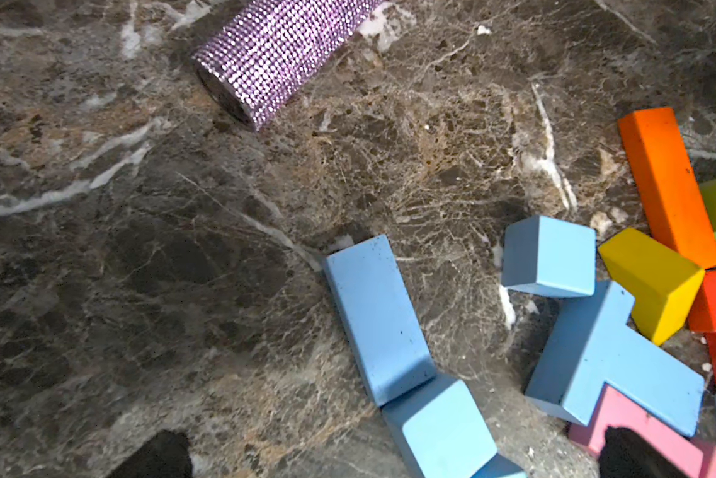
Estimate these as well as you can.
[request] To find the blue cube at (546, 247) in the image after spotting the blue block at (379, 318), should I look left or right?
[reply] right
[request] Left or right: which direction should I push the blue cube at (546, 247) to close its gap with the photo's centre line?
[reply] left
